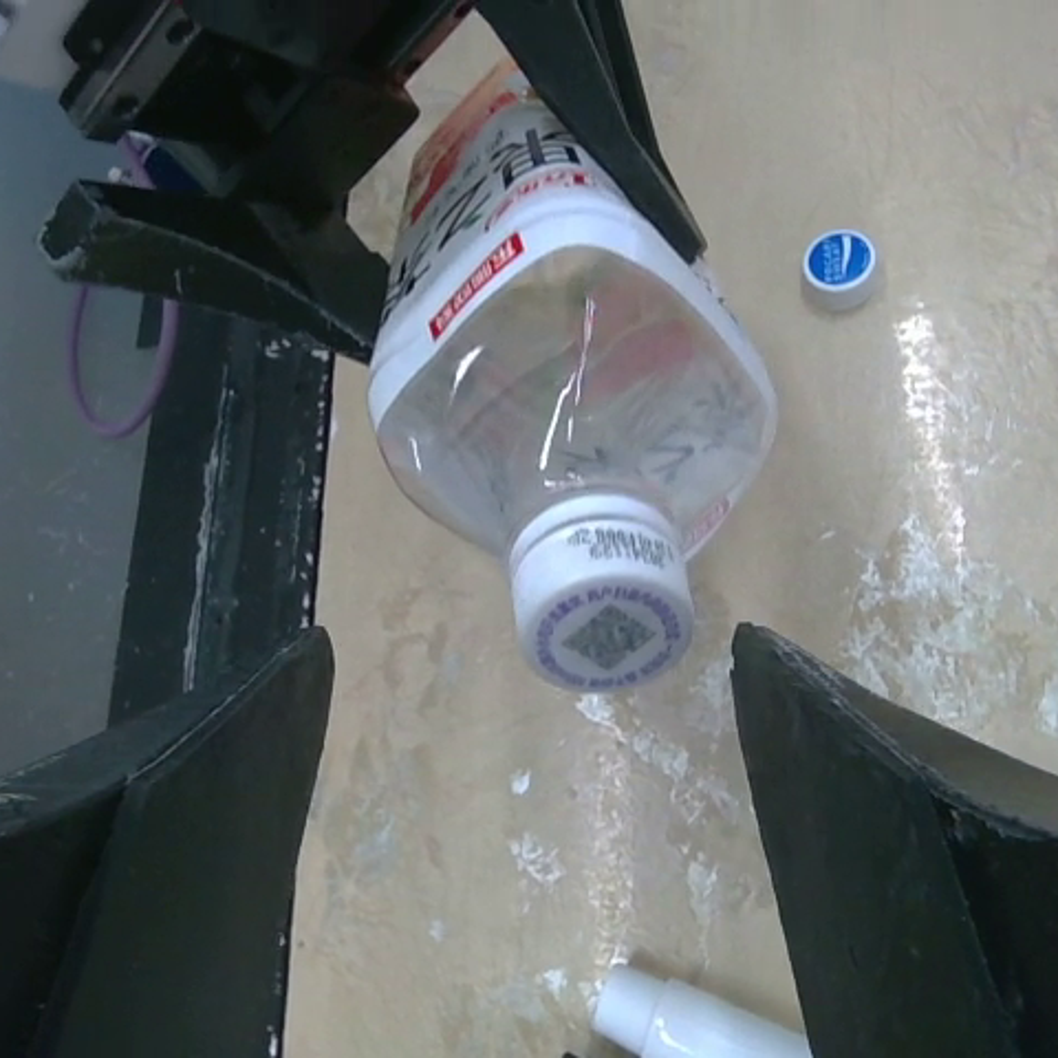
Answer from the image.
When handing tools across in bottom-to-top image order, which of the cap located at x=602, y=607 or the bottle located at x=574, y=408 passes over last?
The bottle
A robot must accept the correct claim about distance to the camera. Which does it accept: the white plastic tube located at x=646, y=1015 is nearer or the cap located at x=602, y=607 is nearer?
The cap is nearer
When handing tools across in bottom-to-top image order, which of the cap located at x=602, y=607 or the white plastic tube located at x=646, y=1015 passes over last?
The cap
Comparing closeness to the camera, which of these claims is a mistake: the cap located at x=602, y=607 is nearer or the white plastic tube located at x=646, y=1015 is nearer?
The white plastic tube is nearer
